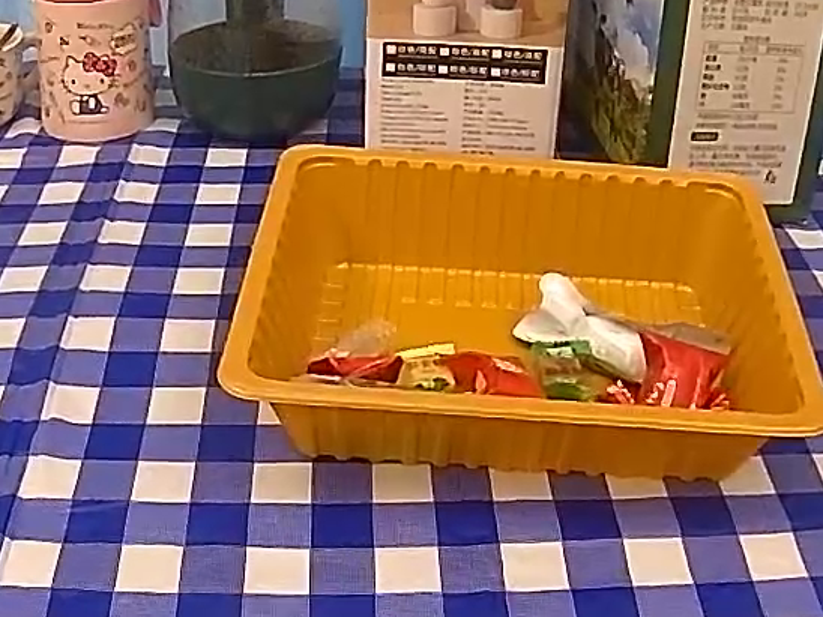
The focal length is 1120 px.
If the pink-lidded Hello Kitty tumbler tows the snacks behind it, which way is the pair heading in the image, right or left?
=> left
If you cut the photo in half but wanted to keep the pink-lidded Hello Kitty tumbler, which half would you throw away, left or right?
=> right
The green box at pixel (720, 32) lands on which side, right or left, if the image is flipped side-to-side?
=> left
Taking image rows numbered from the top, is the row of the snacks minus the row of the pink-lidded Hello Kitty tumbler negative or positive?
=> positive
